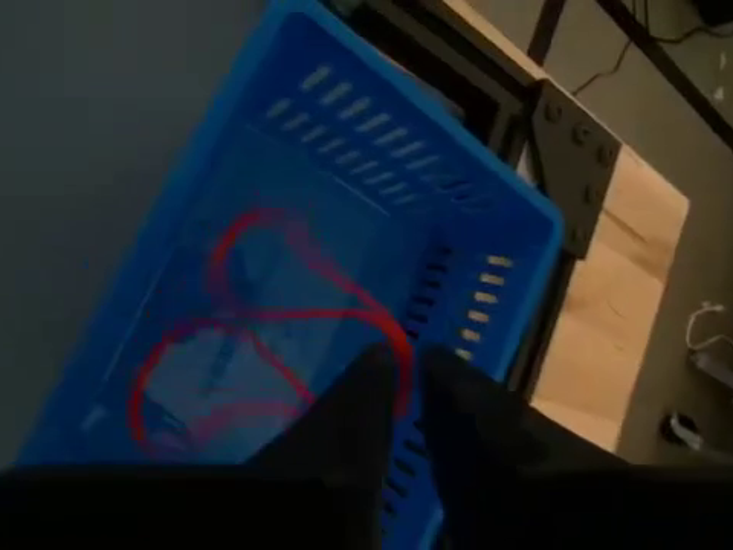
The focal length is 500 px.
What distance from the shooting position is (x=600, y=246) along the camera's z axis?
280 millimetres

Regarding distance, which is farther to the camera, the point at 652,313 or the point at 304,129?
the point at 652,313

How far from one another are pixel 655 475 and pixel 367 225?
0.523ft

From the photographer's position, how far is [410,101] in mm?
133

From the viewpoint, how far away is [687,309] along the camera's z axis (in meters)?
1.923

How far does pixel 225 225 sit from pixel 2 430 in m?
0.089

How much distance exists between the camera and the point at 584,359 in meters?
0.283

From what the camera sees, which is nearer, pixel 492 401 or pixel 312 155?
pixel 492 401

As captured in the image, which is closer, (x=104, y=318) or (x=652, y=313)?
(x=104, y=318)

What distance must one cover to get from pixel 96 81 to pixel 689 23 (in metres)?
2.148

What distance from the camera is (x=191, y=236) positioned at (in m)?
0.160

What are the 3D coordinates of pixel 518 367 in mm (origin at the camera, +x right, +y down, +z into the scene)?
(69, 42, 226)

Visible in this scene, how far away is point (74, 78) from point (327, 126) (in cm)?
7.4

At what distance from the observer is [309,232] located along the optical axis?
18.1cm

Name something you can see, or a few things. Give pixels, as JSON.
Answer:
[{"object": "red rubber band", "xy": [312, 315]}]

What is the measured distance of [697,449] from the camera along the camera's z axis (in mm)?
1988

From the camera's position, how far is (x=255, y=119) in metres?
0.162

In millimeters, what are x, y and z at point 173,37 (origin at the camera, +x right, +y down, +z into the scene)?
(-60, -74, 154)
